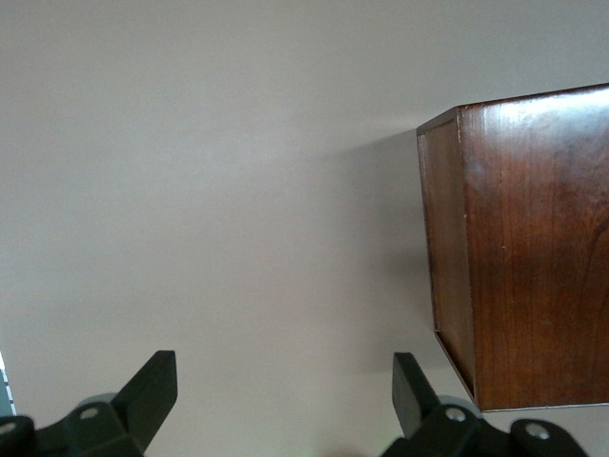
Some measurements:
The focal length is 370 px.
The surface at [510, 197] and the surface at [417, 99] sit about 25.6 cm from each other.
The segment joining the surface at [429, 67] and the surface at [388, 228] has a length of 25.7 cm.
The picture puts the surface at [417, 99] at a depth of 56.9 cm.
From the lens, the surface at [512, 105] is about 36.6 cm away.
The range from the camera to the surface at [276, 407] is 68.0 cm.
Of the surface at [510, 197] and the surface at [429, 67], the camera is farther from the surface at [429, 67].
